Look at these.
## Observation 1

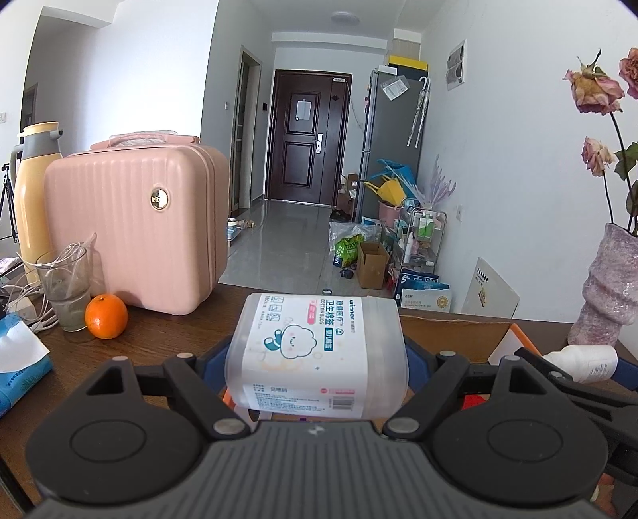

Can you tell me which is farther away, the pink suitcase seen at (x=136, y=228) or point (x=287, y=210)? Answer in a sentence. Point (x=287, y=210) is further.
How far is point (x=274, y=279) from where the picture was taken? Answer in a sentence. That's 2.25m.
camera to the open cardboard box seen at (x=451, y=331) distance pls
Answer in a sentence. It's about 0.34m away.
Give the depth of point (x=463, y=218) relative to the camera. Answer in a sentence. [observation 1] I'd estimate 1.57m.
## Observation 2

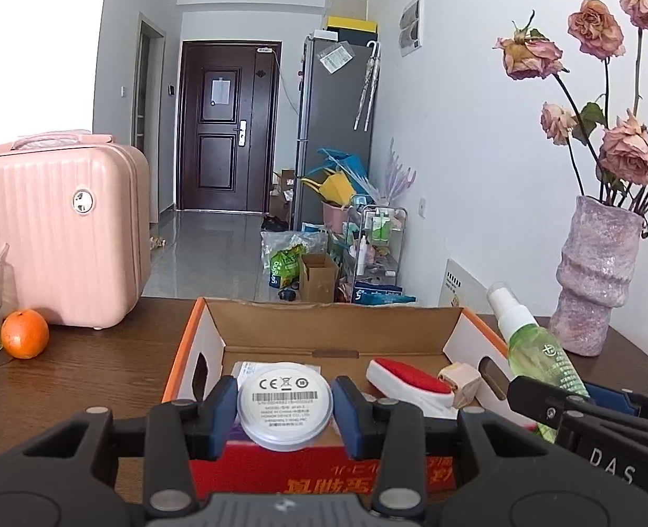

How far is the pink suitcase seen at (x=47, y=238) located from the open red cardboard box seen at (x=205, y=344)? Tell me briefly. Roughly 0.24m in a straight line.
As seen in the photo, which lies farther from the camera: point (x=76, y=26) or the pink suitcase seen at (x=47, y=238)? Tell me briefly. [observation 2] Point (x=76, y=26), I'd say.
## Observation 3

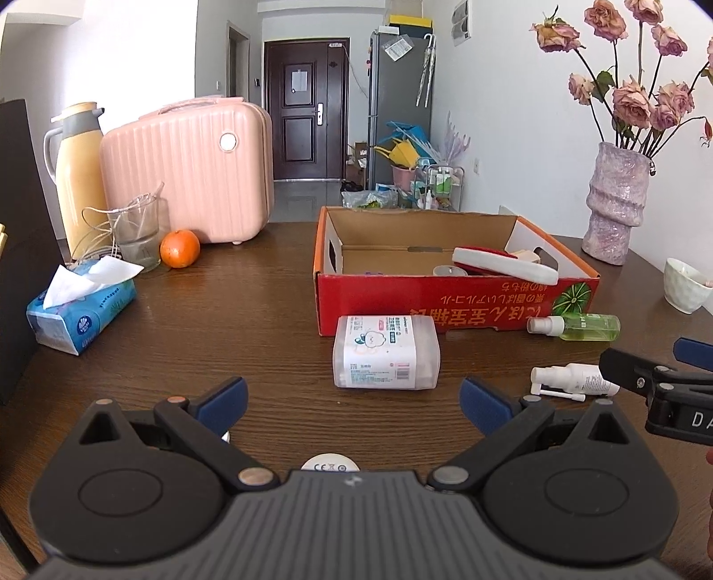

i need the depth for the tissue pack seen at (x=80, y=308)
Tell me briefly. Estimated at 0.28m.
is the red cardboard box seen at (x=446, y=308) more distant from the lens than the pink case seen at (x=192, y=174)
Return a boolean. false
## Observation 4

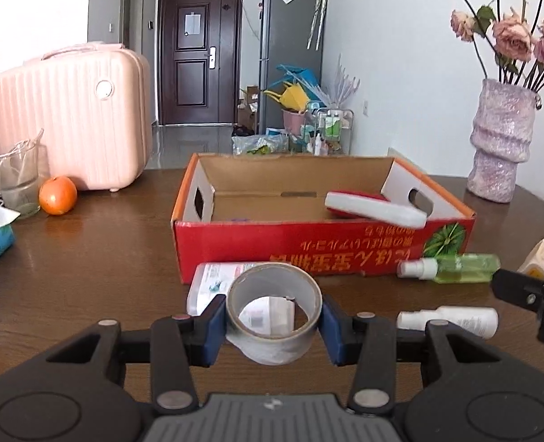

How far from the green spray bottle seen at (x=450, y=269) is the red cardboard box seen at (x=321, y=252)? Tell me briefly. About 0.15m, straight-line.
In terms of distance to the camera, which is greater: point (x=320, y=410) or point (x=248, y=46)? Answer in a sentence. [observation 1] I'd go with point (x=248, y=46).
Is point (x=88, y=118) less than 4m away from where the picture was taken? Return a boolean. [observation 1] true
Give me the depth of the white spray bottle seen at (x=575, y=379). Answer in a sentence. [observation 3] Its depth is about 0.24m.
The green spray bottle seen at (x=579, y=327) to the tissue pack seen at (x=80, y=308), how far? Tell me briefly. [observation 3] Looks like 0.56m.
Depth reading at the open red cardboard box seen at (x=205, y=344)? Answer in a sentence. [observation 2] The depth is 0.38m.
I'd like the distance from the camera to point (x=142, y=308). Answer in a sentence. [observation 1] It's roughly 0.39m from the lens.
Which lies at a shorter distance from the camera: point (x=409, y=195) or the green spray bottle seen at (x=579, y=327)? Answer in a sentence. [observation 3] That's the green spray bottle seen at (x=579, y=327).
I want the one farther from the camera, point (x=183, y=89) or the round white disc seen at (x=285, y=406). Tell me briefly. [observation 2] Looks like point (x=183, y=89).
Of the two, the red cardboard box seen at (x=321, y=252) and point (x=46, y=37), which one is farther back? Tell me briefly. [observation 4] Point (x=46, y=37), by depth.
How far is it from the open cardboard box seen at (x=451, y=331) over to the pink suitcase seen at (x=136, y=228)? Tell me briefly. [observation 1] roughly 0.42m
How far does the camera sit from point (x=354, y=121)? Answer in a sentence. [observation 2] Its depth is about 2.88m.
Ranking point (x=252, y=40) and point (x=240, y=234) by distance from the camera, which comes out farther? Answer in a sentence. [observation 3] Point (x=252, y=40) is further away.
